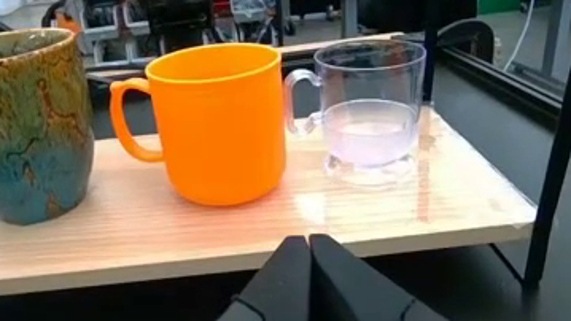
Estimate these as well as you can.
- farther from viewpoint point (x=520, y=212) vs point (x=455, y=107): Point (x=455, y=107)
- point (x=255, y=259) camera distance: 11.7 in
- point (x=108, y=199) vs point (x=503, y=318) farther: Point (x=108, y=199)
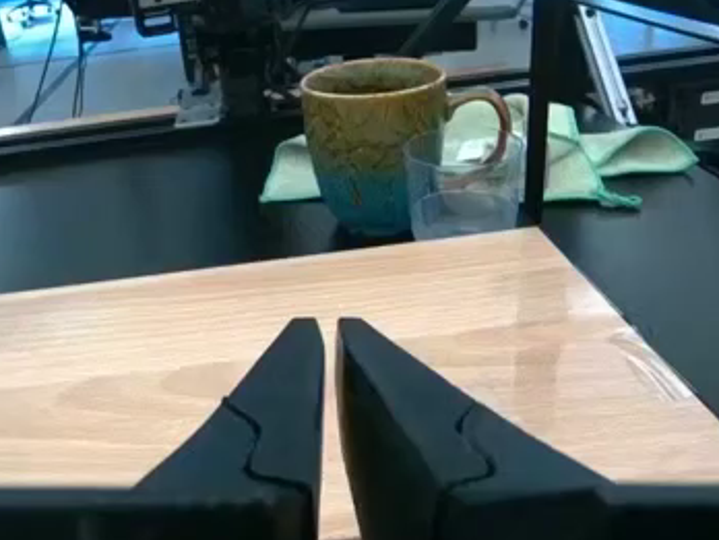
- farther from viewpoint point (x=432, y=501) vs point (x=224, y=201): Point (x=224, y=201)
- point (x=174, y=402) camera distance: 10.2 in
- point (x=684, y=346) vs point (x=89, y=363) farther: Point (x=684, y=346)
